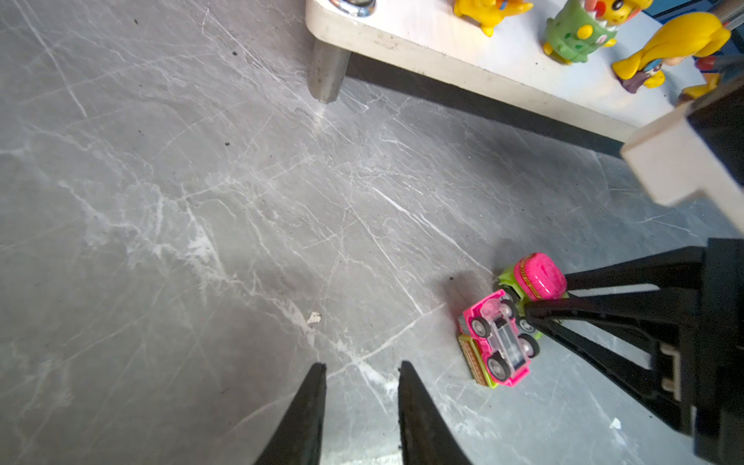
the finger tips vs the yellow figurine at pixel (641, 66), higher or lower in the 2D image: Lower.
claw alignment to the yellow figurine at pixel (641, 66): 239 mm right; 102 mm up.
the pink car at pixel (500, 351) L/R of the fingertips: Right.
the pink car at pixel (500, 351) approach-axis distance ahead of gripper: 42 mm.
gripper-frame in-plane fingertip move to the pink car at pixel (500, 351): 81 mm right; 40 mm down.
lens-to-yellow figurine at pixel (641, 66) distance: 220 mm.
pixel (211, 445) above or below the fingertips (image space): Below.
